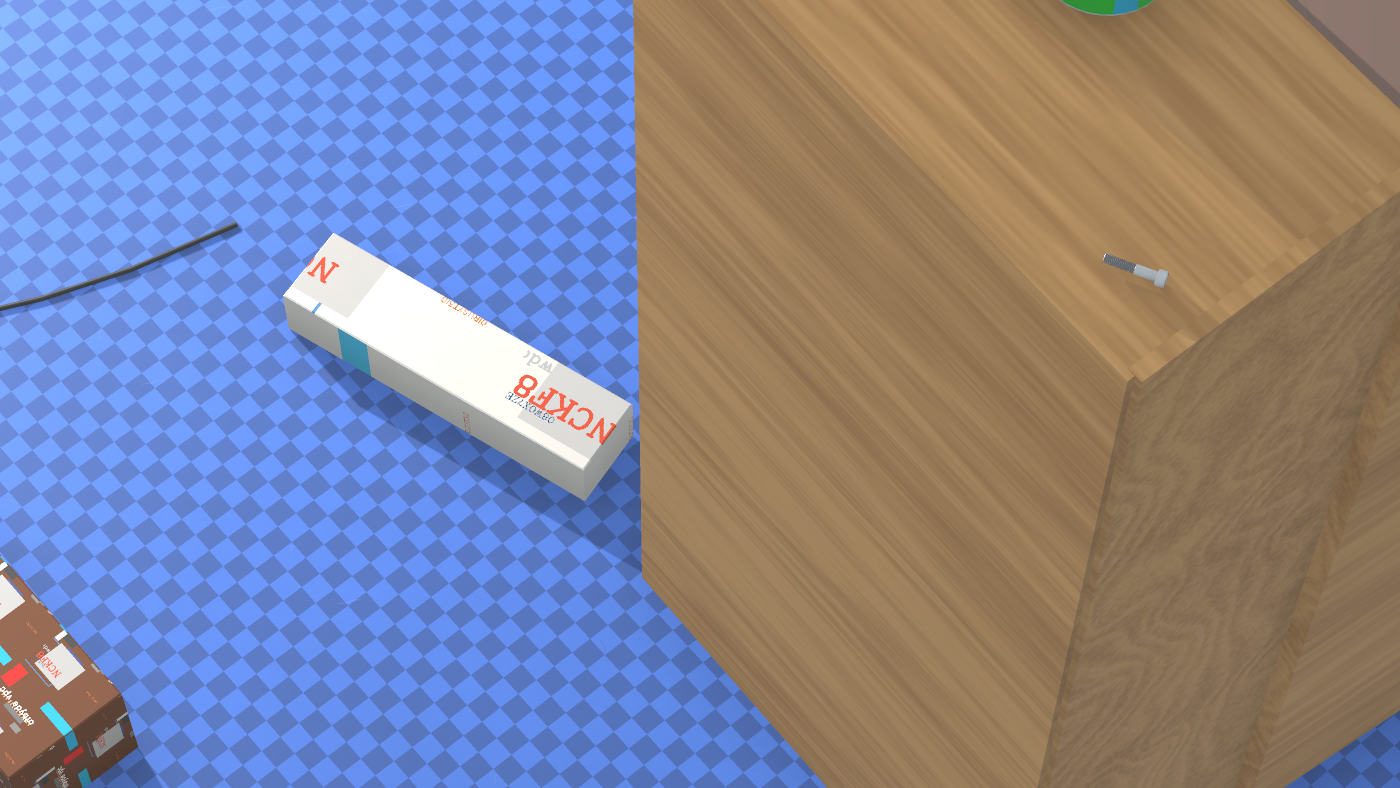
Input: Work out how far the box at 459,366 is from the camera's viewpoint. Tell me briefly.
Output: It's about 6.7 ft away.
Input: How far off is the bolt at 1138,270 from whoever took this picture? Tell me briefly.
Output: Its depth is about 4.6 ft.
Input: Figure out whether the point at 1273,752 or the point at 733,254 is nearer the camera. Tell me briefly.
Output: The point at 733,254 is in front.
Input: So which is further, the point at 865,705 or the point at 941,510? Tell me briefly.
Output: I think the point at 865,705.
